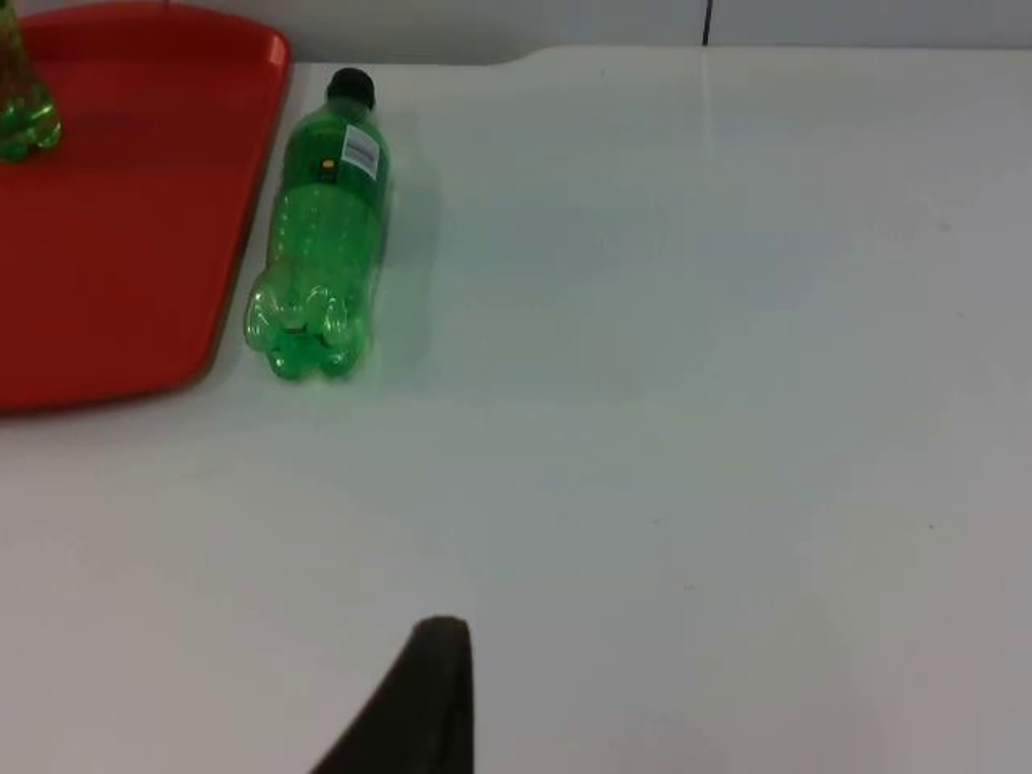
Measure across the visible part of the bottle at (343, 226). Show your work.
Actual size ~ 5.9 cm
Opposite edges: (273, 217), (383, 232)
Size in pixels = sqrt((383 - 273)**2 + (232 - 217)**2) = 111 px
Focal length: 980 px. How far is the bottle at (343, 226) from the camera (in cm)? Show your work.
Distance from the camera = focal length * actual size / size in pixels = 980 * 5.9 / 111 = 52.1 cm
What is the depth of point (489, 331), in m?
0.535
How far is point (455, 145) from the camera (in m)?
0.646
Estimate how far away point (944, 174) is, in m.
0.607
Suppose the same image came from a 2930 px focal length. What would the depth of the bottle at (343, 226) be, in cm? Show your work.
Distance from the camera = focal length * actual size / size in pixels = 2930 * 5.9 / 111 = 155.7 cm
